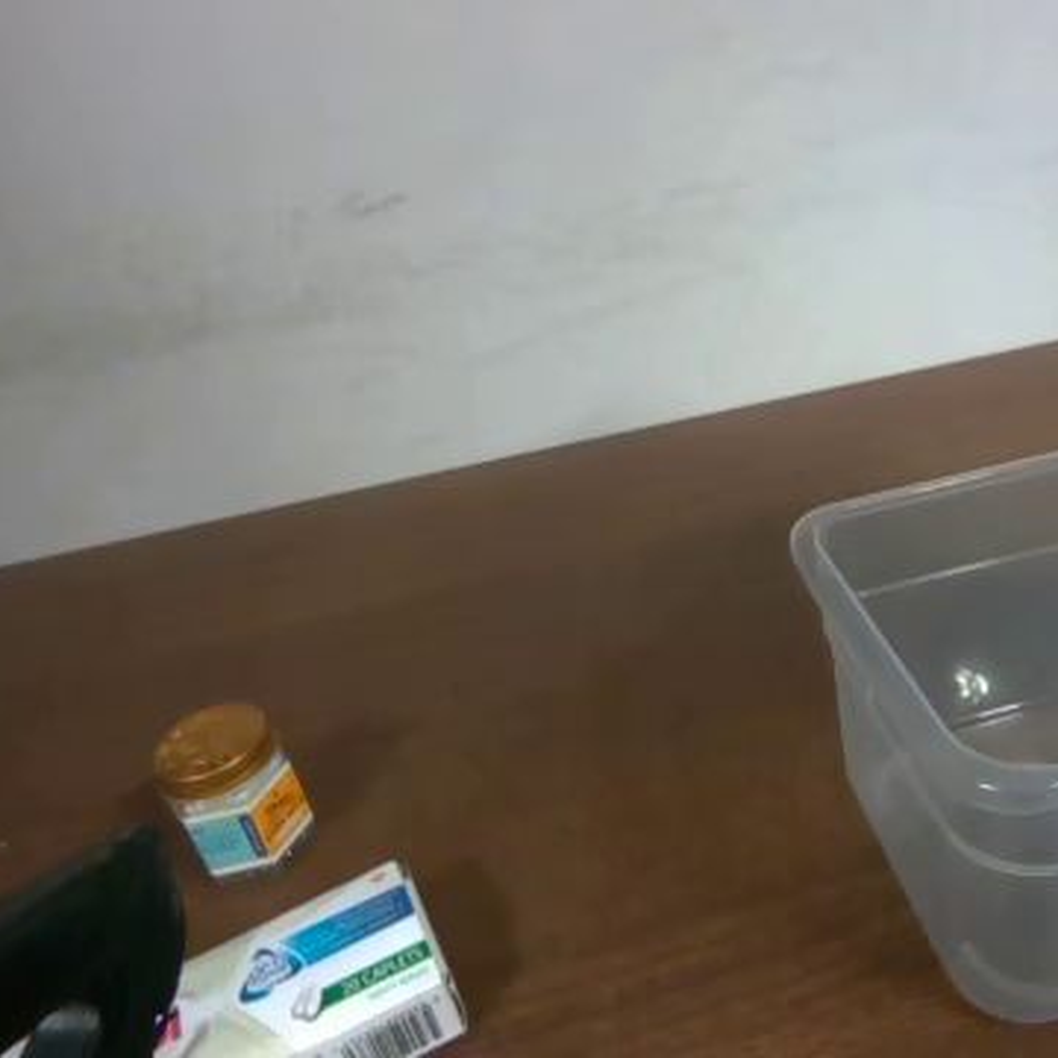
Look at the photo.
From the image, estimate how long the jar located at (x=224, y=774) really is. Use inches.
2.3 in
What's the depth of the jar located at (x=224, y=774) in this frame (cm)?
31.3 cm
